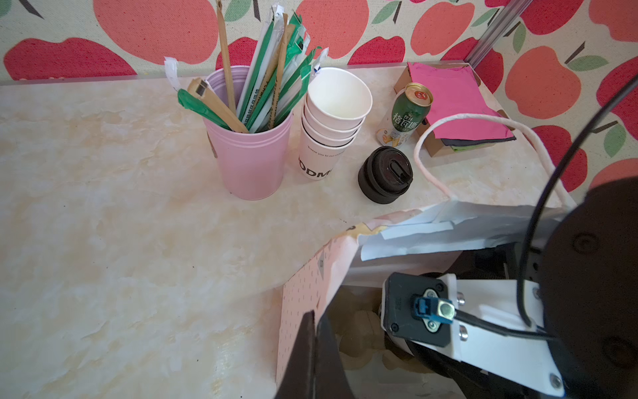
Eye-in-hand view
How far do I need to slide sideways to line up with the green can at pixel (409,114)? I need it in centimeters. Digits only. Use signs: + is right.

17.7

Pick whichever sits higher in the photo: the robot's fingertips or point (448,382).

the robot's fingertips

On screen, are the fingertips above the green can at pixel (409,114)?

no

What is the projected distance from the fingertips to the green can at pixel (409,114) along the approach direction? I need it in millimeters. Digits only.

357

